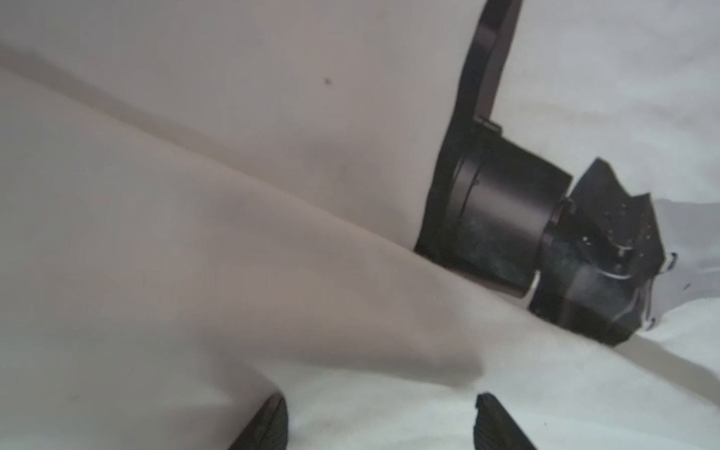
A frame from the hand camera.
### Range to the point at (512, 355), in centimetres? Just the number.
11.0

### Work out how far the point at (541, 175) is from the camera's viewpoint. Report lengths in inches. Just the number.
3.8

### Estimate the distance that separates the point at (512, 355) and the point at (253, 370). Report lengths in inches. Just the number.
3.2

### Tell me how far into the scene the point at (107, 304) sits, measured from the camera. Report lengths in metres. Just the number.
0.083

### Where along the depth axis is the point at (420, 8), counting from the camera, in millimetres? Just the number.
79

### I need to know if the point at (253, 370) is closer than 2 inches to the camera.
No.

